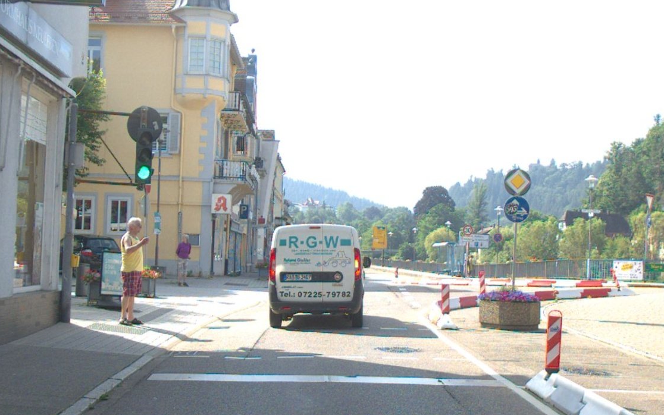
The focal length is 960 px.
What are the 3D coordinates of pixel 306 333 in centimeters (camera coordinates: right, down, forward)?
(-44, 205, 1640)

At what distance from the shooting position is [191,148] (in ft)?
136

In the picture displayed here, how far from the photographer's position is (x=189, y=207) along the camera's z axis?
4137 centimetres

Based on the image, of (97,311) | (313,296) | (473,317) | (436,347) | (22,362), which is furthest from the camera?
(473,317)

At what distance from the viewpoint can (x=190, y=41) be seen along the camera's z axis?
1630 inches

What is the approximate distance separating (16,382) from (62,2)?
5.63 metres

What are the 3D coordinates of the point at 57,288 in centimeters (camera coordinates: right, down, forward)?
(-444, 124, 1541)

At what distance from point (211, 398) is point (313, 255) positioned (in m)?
8.13

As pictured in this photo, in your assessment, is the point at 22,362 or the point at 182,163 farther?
the point at 182,163

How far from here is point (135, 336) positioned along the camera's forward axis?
1474 cm

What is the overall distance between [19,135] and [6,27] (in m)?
1.65

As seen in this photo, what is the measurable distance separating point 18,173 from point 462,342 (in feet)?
23.6

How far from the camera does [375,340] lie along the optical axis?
1507 cm

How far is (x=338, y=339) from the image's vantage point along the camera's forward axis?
1516 cm

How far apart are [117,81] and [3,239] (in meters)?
30.3

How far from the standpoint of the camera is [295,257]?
1729cm

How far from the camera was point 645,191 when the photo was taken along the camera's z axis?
130 ft

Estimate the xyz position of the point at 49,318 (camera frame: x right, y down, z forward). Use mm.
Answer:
(-4357, 1631, 14662)

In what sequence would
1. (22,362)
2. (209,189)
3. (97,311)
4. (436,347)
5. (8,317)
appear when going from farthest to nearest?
1. (209,189)
2. (97,311)
3. (436,347)
4. (8,317)
5. (22,362)

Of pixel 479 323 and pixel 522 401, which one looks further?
pixel 479 323

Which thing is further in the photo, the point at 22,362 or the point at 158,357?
the point at 158,357

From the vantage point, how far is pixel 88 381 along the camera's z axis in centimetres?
996

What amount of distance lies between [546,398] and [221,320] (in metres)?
10.8
